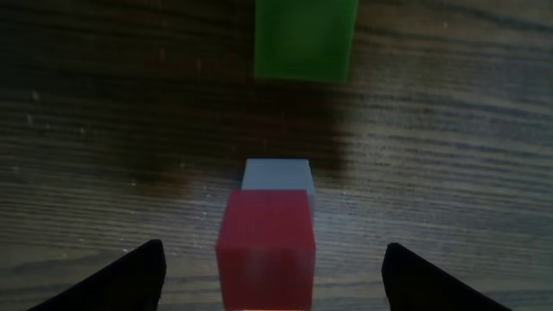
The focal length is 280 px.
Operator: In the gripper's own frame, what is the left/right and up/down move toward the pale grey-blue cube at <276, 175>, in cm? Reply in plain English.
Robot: 0.1cm to the right and 2.1cm up to line up with the pale grey-blue cube at <276, 175>.
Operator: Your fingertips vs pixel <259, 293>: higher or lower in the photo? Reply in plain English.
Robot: In the photo, the fingertips appear higher than pixel <259, 293>.
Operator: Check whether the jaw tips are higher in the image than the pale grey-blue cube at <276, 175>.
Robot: No.
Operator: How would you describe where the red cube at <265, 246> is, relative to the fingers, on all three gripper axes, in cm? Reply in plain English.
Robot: 0.0cm to the left, 2.2cm up and 1.6cm back, relative to the hand.
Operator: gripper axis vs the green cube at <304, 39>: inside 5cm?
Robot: No.
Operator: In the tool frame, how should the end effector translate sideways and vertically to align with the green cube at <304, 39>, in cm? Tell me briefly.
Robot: Move 0.8cm to the right and 7.0cm up.
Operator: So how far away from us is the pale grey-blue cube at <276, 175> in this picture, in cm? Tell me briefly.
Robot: That's 10.6cm.
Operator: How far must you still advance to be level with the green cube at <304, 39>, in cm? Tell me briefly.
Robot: The green cube at <304, 39>: 0.8cm.
